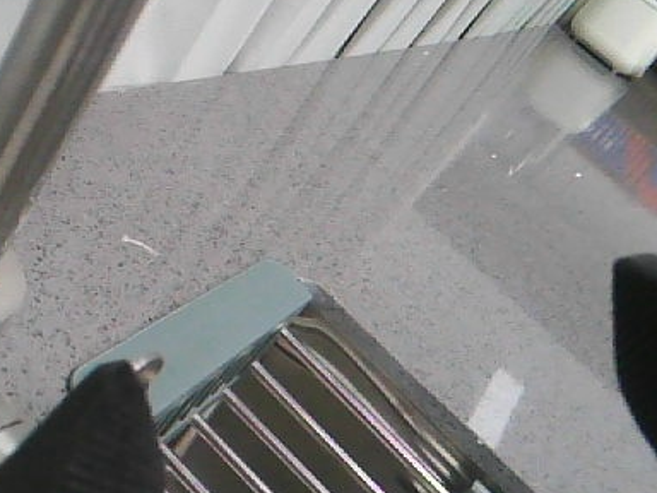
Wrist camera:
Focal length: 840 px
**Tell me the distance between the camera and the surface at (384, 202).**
Its depth is about 61.0cm.

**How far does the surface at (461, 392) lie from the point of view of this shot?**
About 49.7cm.

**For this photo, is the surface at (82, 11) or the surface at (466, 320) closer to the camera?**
The nearer one is the surface at (82, 11).

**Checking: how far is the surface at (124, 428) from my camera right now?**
It's 10.3cm away.

